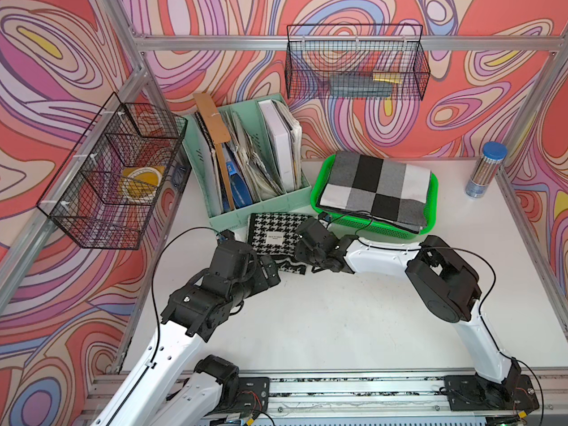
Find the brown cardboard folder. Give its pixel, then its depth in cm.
(221, 136), 81.2 cm
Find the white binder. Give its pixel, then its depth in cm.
(264, 187), 105.5 cm
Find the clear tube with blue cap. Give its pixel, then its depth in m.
(493, 152), 0.980 m
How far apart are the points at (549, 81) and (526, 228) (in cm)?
46.3
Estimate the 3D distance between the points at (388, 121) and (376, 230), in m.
0.40
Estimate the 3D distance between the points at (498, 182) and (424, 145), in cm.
29.2
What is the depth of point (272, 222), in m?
0.98
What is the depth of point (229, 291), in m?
0.57
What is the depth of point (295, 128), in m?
0.95
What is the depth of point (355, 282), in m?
0.93
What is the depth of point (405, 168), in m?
1.02
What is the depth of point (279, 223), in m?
0.99
